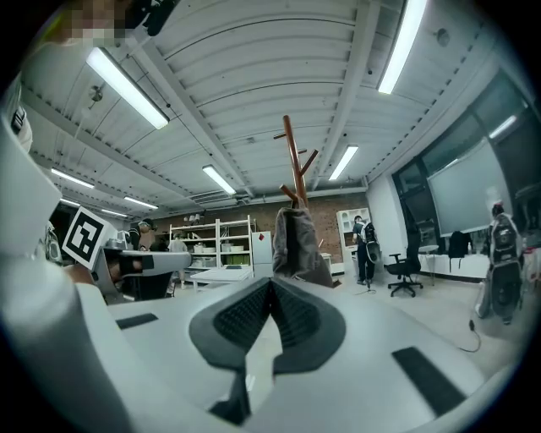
| depth at the surface at (x=317, y=170) | 2.82 m. |
| the surface at (x=364, y=175) camera range | 3.29 m. |
| farther item, the surface at (x=172, y=173) vs the surface at (x=325, y=191) | The surface at (x=325, y=191). |
| the surface at (x=156, y=220) camera range | 4.16 m. |
| the surface at (x=188, y=122) or the surface at (x=173, y=158) nearer camera | The surface at (x=188, y=122). |
